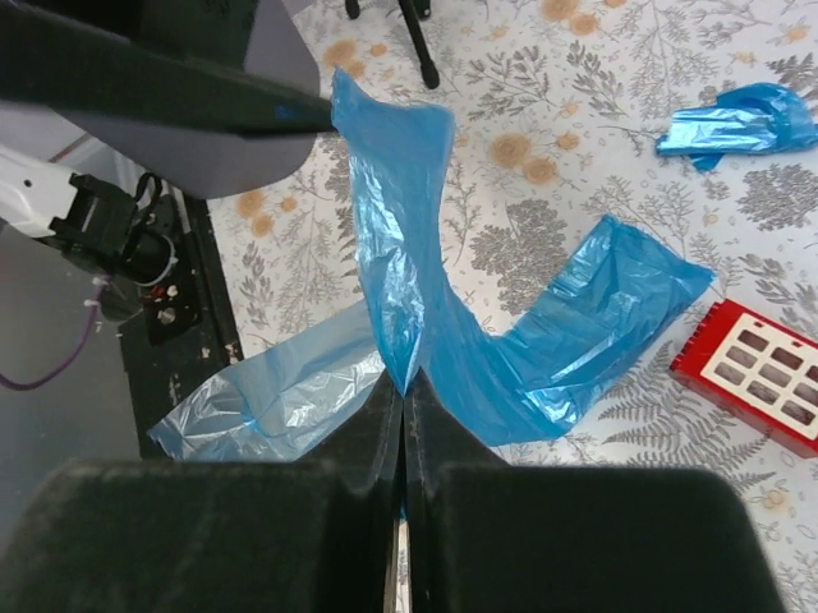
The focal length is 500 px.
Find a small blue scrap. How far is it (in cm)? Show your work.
Pixel: (762, 118)
Edge pixels: (726, 92), (740, 154)
Size in pixels = sqrt((740 - 726)**2 + (154 - 92)**2) = 64 px
Real size ~ 5.1 cm
Distance from the camera = focal length * real size / size in pixels = 500 * 5.1 / 64 = 39.8 cm
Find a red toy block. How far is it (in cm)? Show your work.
Pixel: (743, 360)
Edge pixels: (740, 416), (792, 331)
Size in pixels = sqrt((792 - 740)**2 + (416 - 331)**2) = 100 px
Real size ~ 6.7 cm
Distance from the camera = focal length * real size / size in pixels = 500 * 6.7 / 100 = 33.5 cm
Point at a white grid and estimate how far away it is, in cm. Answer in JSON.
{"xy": [776, 339], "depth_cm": 33.6}
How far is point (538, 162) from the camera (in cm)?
47.9
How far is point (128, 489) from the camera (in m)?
0.033
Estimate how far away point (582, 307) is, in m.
0.414
